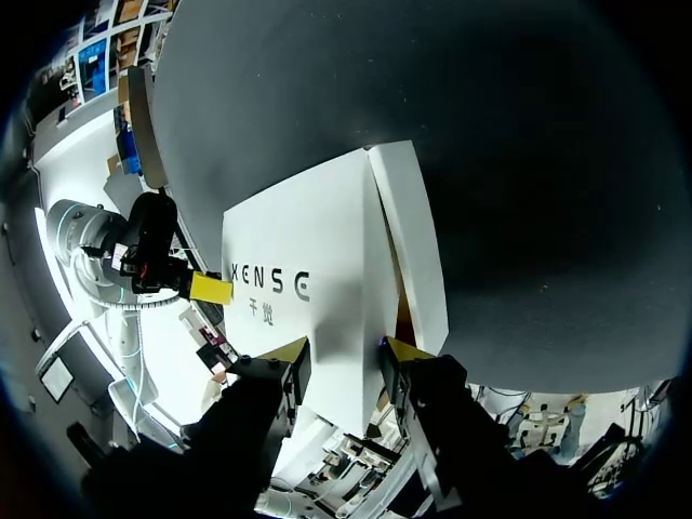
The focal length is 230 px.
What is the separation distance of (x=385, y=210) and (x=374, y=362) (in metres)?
0.070

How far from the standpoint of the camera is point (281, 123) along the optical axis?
15.3 cm

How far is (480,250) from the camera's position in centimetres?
11.2

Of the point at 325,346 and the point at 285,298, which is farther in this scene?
the point at 285,298

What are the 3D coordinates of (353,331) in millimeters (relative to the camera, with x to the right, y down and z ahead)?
(2, 30, 94)

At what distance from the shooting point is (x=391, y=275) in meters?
0.107

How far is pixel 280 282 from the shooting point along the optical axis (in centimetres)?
13.0

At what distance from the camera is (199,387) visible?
249.4cm

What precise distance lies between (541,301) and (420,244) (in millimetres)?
86

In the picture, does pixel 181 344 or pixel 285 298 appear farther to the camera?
pixel 181 344

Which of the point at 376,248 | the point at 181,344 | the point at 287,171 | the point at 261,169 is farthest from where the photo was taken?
the point at 181,344

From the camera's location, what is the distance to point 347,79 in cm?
10.4

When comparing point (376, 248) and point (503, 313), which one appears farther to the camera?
point (503, 313)

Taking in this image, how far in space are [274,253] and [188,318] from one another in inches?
138.07

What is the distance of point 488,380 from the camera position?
0.153 meters

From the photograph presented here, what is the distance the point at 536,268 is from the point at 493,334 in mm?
61

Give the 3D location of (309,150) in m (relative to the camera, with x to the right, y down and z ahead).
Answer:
(-0.028, -0.080, 0.151)

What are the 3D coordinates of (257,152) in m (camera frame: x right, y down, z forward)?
(-0.087, -0.102, 0.189)

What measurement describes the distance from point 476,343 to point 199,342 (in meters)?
3.574

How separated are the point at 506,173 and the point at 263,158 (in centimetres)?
19.4

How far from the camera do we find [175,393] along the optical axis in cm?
222.5

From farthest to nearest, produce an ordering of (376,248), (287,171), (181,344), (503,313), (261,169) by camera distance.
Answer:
(181,344) → (261,169) → (287,171) → (503,313) → (376,248)

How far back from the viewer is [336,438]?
380.4cm
